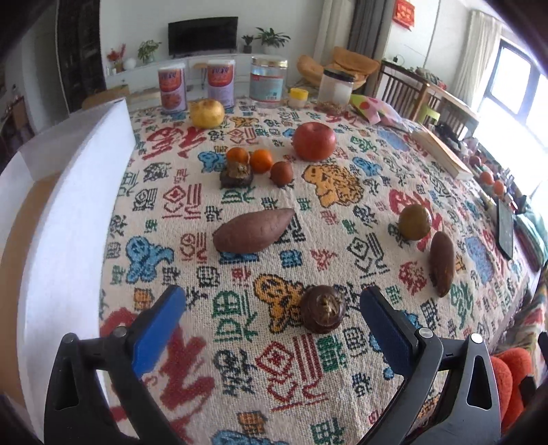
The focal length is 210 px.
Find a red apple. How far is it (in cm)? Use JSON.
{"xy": [314, 141], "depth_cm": 28.1}
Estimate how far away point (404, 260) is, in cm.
22.0
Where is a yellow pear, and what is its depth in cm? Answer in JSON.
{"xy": [206, 114], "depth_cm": 32.4}
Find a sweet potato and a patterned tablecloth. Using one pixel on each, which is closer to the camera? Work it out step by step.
Sweet potato: pixel (252, 231), depth ~ 18.9 cm
Patterned tablecloth: pixel (240, 342), depth ~ 15.5 cm
Comparison: 15.5 < 18.9
Closer to the camera: patterned tablecloth
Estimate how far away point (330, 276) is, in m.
0.201
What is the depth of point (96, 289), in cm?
15.0
